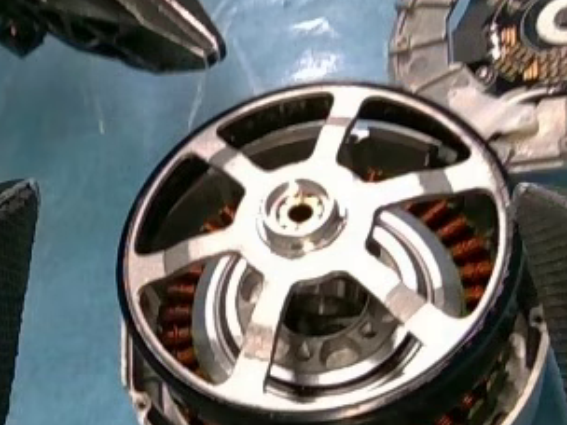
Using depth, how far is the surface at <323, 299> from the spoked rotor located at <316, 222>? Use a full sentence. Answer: From the surface at <323, 299> to the spoked rotor located at <316, 222> it is 1.6 cm.
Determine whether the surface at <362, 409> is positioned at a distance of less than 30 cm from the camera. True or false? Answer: true
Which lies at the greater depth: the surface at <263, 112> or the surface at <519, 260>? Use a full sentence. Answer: Of the surface at <263, 112> and the surface at <519, 260>, the camera is farther from the surface at <263, 112>.
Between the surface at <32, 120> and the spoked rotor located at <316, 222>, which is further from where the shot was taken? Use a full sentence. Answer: Out of the spoked rotor located at <316, 222> and the surface at <32, 120>, the one further from the camera is the surface at <32, 120>.
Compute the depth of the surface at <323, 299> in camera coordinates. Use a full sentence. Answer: Judging by eye, the surface at <323, 299> is 16.2 cm from the camera.
